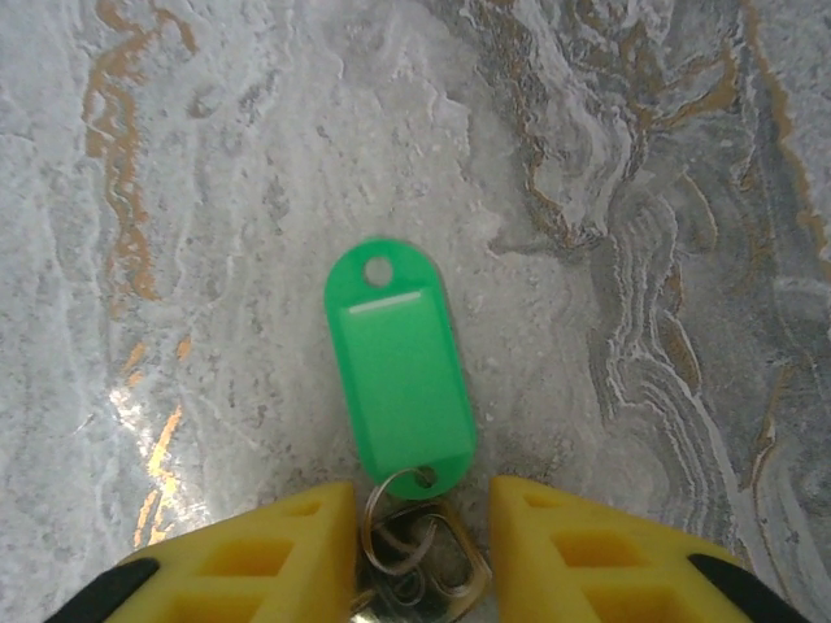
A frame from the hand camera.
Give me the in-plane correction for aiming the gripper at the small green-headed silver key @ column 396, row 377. 0.5 cm left, 2.1 cm up
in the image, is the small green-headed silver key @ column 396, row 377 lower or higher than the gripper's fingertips higher
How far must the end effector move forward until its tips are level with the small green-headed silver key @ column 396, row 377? approx. 1.1 cm
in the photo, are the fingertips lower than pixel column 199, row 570 no
